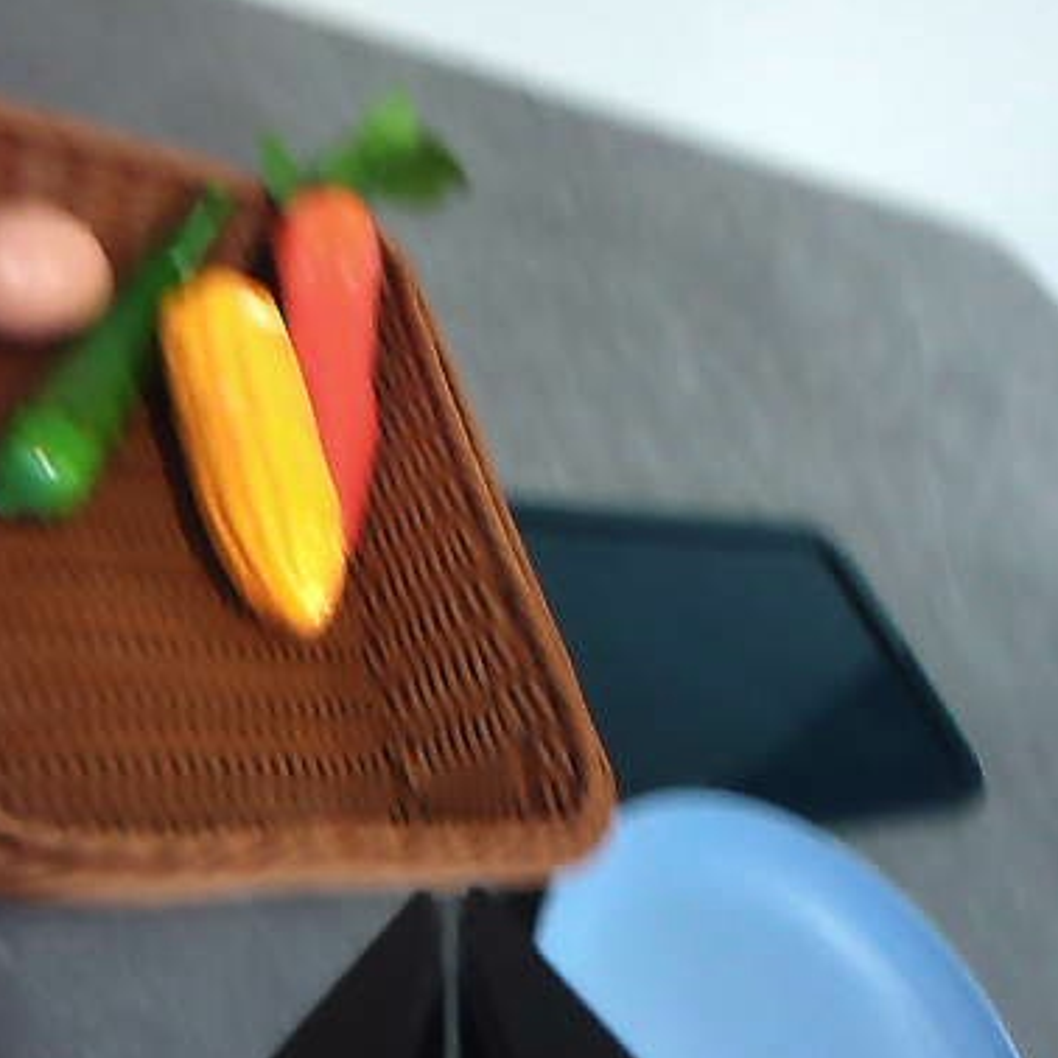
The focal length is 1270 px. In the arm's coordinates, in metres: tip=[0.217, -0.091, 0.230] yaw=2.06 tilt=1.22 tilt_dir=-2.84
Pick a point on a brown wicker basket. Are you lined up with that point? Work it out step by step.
Brown wicker basket: pixel (211, 734)
Where the gripper would land if lowered vertically: below the picture
Offset right in the picture ≈ 0.012 m
Offset up in the picture ≈ 0.184 m
Picture right, in the arm's axes = (cos(yaw), sin(yaw)) = (cos(2.06), sin(2.06)) = (-0.470, 0.883)
Picture up, in the arm's axes = (-sin(yaw), cos(yaw)) = (-0.883, -0.470)
Move = offset right · picture right + offset up · picture up = 0.012 · (-0.470, 0.883) + 0.184 · (-0.883, -0.470) = (-0.168, -0.076) m
New position = tip + move = (0.217, -0.091) + (-0.168, -0.076) = (0.049, -0.167) m
Distance to move = √((-0.168)² + (-0.076)²) = 0.184 m
Lined up (within 0.02 m)? 0.184 ≥ 0.02, so no
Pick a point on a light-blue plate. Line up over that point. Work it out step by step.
Light-blue plate: pixel (810, 1023)
Where the gripper would land if lowered vertically: below the picture
Offset right in the picture ≈ 0.235 m
Offset up in the picture ≈ 0.152 m
Picture right, in the arm's axes = (cos(yaw), sin(yaw)) = (cos(2.06), sin(2.06)) = (-0.470, 0.883)
Picture up, in the arm's axes = (-sin(yaw), cos(yaw)) = (-0.883, -0.470)
Move = offset right · picture right + offset up · picture up = 0.235 · (-0.470, 0.883) + 0.152 · (-0.883, -0.470) = (-0.245, 0.136) m
New position = tip + move = (0.217, -0.091) + (-0.245, 0.136) = (-0.028, 0.045) m
Distance to move = √((-0.245)² + 0.136²) = 0.280 m
Lined up to begin with (within 0.02 m)? 0.280 ≥ 0.02, so no
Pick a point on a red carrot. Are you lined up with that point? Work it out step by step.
Red carrot: pixel (334, 295)
Where the gripper would land if lowered vertically: below the picture
Offset right in the picture ≈ 0.014 m
Offset up in the picture ≈ 0.337 m
Picture right, in the arm's axes = (cos(yaw), sin(yaw)) = (cos(2.06), sin(2.06)) = (-0.470, 0.883)
Picture up, in the arm's axes = (-sin(yaw), cos(yaw)) = (-0.883, -0.470)
Move = offset right · picture right + offset up · picture up = 0.014 · (-0.470, 0.883) + 0.337 · (-0.883, -0.470) = (-0.304, -0.146) m
New position = tip + move = (0.217, -0.091) + (-0.304, -0.146) = (-0.087, -0.237) m
Distance to move = √((-0.304)² + (-0.146)²) = 0.337 m
Lined up (within 0.02 m)? 0.337 ≥ 0.02, so no
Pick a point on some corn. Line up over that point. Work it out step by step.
Corn: pixel (256, 449)
Where the gripper would land if lowered vertically: below the picture
Offset right in the picture ≈ 0.000 m
Offset up in the picture ≈ 0.258 m
Picture right, in the arm's axes = (cos(yaw), sin(yaw)) = (cos(2.06), sin(2.06)) = (-0.470, 0.883)
Picture up, in the arm's axes = (-sin(yaw), cos(yaw)) = (-0.883, -0.470)
Move = offset right · picture right + offset up · picture up = 0.000 · (-0.470, 0.883) + 0.258 · (-0.883, -0.470) = (-0.228, -0.121) m
New position = tip + move = (0.217, -0.091) + (-0.228, -0.121) = (-0.011, -0.212) m
Distance to move = √((-0.228)² + (-0.121)²) = 0.258 m
Lined up to begin with (within 0.02 m)? 0.258 ≥ 0.02, so no
